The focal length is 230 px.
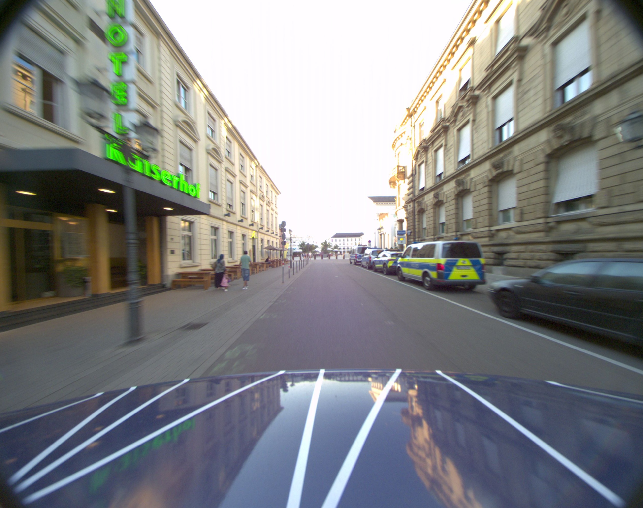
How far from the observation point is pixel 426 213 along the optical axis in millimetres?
23794

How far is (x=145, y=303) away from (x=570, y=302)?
446 inches

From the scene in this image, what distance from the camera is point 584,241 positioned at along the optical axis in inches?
347

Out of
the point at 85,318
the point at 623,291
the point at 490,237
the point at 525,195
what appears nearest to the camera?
the point at 623,291

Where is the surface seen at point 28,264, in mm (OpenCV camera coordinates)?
(-9160, 259, 7018)

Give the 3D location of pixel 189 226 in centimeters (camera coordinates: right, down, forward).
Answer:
(-711, -159, 1210)

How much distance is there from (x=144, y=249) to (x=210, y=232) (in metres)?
4.33

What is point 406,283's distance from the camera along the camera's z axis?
11.7m

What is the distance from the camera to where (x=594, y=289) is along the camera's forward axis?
3.49 metres

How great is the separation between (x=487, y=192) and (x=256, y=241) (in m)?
20.1

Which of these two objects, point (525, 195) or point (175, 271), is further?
point (525, 195)

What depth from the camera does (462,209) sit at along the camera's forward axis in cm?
1744

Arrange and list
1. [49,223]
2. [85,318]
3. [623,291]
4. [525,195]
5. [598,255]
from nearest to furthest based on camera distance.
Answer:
[623,291] → [85,318] → [49,223] → [598,255] → [525,195]

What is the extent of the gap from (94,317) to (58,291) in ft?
6.97

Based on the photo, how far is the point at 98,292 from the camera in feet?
23.6

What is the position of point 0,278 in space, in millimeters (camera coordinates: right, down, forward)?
(-7121, 496, 4987)

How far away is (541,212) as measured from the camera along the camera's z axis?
1067cm

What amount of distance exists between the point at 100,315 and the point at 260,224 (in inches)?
765

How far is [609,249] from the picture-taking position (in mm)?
8141

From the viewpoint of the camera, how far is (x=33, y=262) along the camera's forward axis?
6.79 meters

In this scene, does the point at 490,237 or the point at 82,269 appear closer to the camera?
the point at 82,269

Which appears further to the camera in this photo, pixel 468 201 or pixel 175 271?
pixel 468 201

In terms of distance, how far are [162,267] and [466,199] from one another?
65.4 ft
